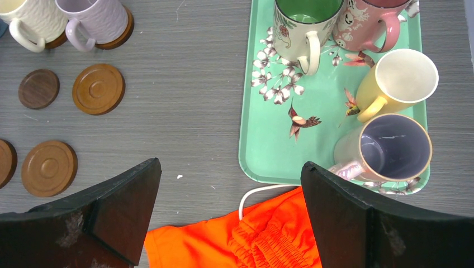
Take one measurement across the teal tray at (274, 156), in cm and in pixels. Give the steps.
True size ≈ 18.6 cm
Edge pixels: (243, 89), (346, 99)
Size in pixels = √((346 − 243)² + (99 − 89)²) = 103 px
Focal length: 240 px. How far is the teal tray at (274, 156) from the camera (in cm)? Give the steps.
Distance from the camera = focal length × true size / size in pixels = 240 × 18.6 / 103 = 43.3 cm
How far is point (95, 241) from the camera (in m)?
0.080
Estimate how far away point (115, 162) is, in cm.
45.9
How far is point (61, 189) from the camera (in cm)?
44.9
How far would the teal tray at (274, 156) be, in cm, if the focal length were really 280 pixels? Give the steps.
Distance from the camera = focal length × true size / size in pixels = 280 × 18.6 / 103 = 50.6 cm
